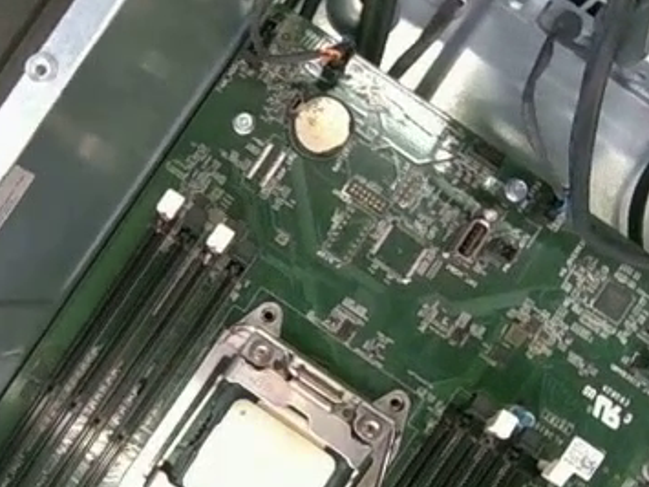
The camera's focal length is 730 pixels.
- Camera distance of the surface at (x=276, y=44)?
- 26.7 cm.
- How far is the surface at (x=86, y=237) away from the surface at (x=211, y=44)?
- 7.4 cm.
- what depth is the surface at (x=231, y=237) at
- 24.4 cm.
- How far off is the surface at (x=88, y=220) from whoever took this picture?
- 22.4 cm.
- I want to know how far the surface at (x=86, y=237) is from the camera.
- 23.3 cm.
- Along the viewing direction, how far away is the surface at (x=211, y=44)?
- 23.2 cm.
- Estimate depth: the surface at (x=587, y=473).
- 27.1 cm.
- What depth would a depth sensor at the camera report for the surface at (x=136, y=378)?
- 25.1 cm.
